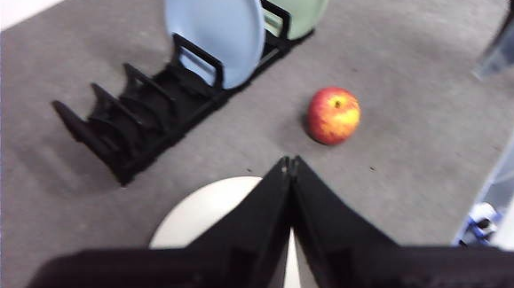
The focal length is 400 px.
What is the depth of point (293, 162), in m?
0.124
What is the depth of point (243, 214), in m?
0.092
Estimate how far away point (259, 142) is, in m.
0.568
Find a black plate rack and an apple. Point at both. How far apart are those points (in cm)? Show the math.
Black plate rack: at (127, 129), depth ≈ 55.0 cm
Apple: at (334, 113), depth ≈ 52.5 cm
Offset in the image plane ≈ 28.0 cm
Depth offset = 55.0 − 52.5 = 2.5 cm
Distance = √(offset in the image plane² + depth offset²) = √(28.0² + 2.5²) = 28.1 cm
